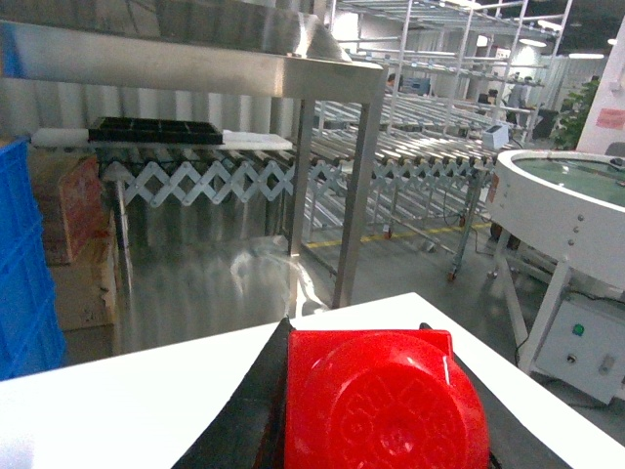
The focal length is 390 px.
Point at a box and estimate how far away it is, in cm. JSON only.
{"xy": [85, 282], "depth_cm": 95.1}
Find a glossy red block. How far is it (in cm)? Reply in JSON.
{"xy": [381, 400], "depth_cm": 6.2}
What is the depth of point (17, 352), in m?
0.64
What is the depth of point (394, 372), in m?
0.06
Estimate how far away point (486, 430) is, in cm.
6.5
